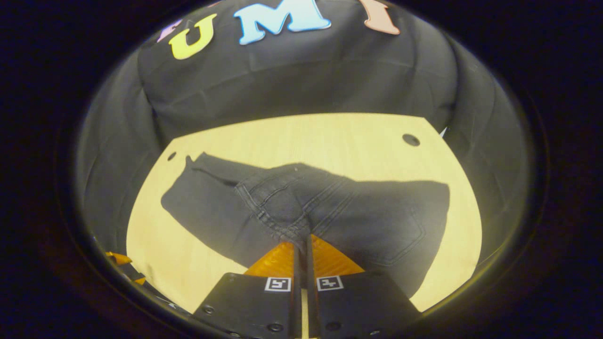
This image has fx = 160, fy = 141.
From the lens, the spot at pixel (372, 117) is about 16 inches away.
Of the spot at pixel (201, 128) and the spot at pixel (204, 270), the one farther from the camera is the spot at pixel (201, 128).
The camera is separated from the spot at pixel (385, 140) by 13 inches.
Of the pair the spot at pixel (411, 157) and the spot at pixel (365, 120), the one farther out is the spot at pixel (365, 120).
The distance of the spot at pixel (204, 270) from the spot at pixel (368, 123) is about 22 inches.
The spot at pixel (368, 123) lies at roughly 16 inches from the camera.
